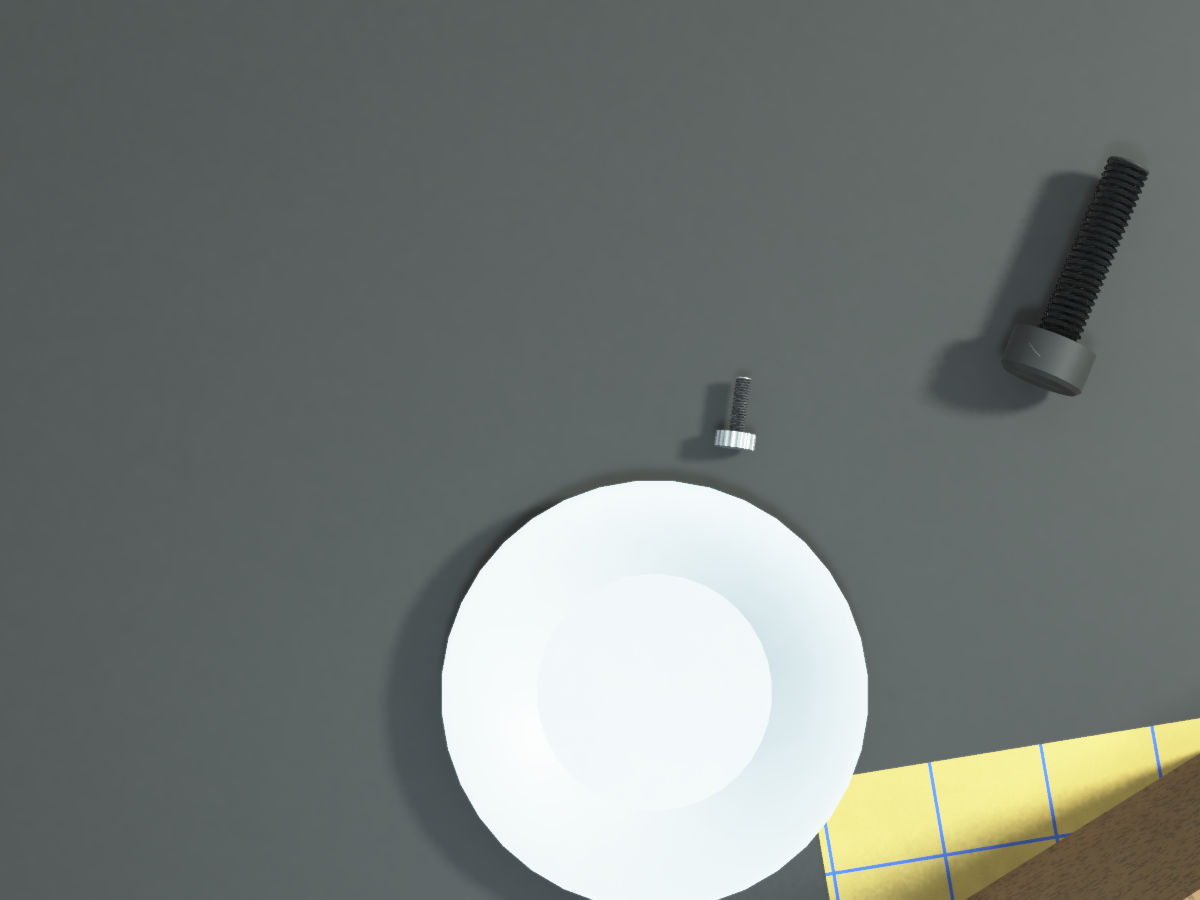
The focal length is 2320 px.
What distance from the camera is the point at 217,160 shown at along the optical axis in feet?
2.768

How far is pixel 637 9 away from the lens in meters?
0.845

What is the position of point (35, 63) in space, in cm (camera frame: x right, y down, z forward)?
(-20.6, -14.1, 84.7)

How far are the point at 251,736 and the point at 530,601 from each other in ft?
0.367

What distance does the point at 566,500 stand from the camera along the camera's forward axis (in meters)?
0.818

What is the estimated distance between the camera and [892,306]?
0.837 metres

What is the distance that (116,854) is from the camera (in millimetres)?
830

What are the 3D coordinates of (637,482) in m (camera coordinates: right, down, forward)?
(0.013, 0.011, 0.818)

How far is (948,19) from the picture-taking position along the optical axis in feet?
2.766

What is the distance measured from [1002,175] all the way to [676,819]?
0.259 m

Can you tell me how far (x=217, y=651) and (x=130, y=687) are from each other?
3.4 centimetres

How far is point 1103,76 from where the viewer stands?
841 millimetres

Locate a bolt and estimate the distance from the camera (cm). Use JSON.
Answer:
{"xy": [738, 418], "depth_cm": 82.6}

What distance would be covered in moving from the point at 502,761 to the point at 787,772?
0.330ft

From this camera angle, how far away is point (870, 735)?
829 millimetres
